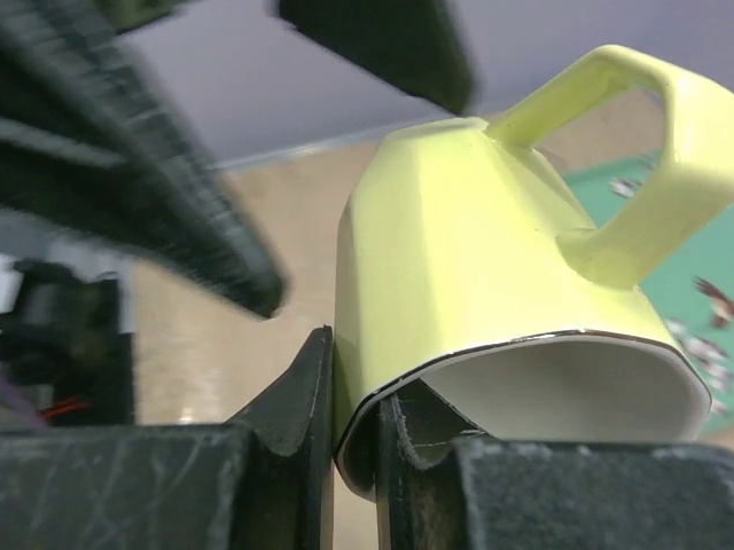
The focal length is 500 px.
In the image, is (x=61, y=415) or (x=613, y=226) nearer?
(x=613, y=226)

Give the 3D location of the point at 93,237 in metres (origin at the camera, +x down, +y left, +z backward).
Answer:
(-0.008, 0.057, -0.103)

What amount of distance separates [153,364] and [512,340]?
1.597ft

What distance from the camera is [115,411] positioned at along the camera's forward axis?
0.473 meters

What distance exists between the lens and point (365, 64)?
16.0 cm

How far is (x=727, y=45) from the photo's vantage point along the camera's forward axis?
0.601 meters

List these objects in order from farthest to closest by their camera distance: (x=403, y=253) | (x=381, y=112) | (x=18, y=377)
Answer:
(x=381, y=112)
(x=18, y=377)
(x=403, y=253)

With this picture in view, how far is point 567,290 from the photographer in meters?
0.095

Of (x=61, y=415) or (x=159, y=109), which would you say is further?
(x=61, y=415)

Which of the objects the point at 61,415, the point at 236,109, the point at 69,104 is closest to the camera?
the point at 69,104

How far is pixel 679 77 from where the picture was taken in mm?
84

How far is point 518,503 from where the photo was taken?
35 millimetres

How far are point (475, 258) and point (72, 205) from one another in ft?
0.276

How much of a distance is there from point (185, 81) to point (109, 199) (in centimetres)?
55.4

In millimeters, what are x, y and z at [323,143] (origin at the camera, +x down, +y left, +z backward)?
(-182, 60, -694)

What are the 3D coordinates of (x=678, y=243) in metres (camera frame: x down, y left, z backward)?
(-0.006, -0.057, -0.092)

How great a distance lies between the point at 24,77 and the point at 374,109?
641 millimetres

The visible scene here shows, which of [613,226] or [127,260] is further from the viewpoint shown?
[127,260]

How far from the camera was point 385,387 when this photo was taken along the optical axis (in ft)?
0.308

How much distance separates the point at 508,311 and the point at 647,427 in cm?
6.1

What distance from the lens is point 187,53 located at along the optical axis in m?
0.557

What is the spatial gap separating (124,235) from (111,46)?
0.127 feet

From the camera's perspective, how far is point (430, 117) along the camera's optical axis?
0.719 meters
